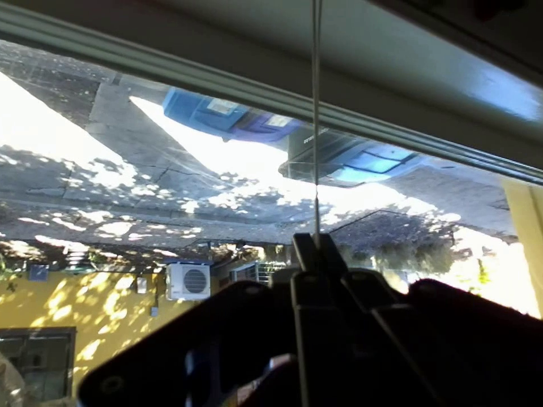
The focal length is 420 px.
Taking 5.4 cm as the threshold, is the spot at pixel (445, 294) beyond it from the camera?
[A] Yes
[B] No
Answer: A
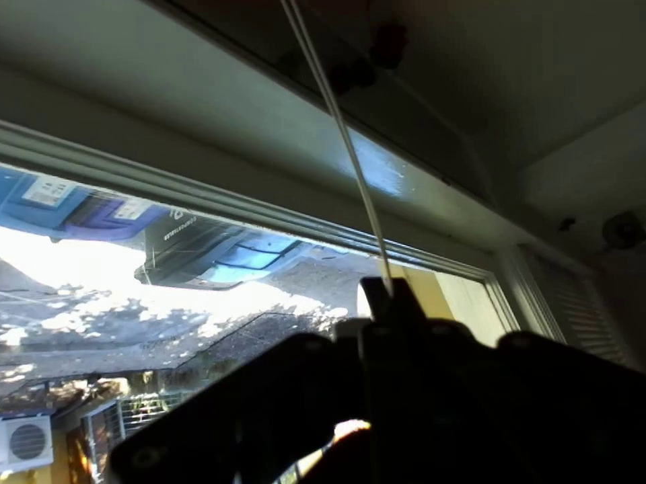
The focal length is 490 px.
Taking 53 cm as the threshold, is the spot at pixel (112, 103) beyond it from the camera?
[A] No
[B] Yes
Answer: A
